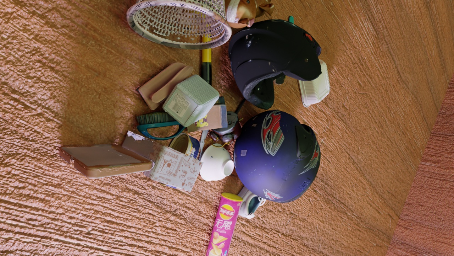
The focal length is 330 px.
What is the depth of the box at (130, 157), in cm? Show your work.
Opposite edges: (59, 147), (201, 167)
Real size across the view ≈ 31.5 cm
Size in pixels = sqrt((201 - 59)^2 + (167 - 147)^2) = 143 px
Distance from the camera = focal length * real size / size in pixels = 330 * 31.5 / 143 = 72.7 cm
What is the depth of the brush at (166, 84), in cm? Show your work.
Opposite edges: (145, 101), (192, 66)
Real size across the view ≈ 14.4 cm
Size in pixels = sqrt((192 - 145)^2 + (101 - 66)^2) = 59 px
Distance from the camera = focal length * real size / size in pixels = 330 * 14.4 / 59 = 80.5 cm
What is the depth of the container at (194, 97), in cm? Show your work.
Opposite edges: (207, 82), (175, 120)
Real size across the view ≈ 12.0 cm
Size in pixels = sqrt((207 - 175)^2 + (120 - 82)^2) = 50 px
Distance from the camera = focal length * real size / size in pixels = 330 * 12.0 / 50 = 79.2 cm
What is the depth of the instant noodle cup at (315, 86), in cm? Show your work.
Opposite edges: (319, 59), (319, 102)
Real size across the view ≈ 16.4 cm
Size in pixels = 102 - 59 = 43 px
Distance from the camera = focal length * real size / size in pixels = 330 * 16.4 / 43 = 125.9 cm
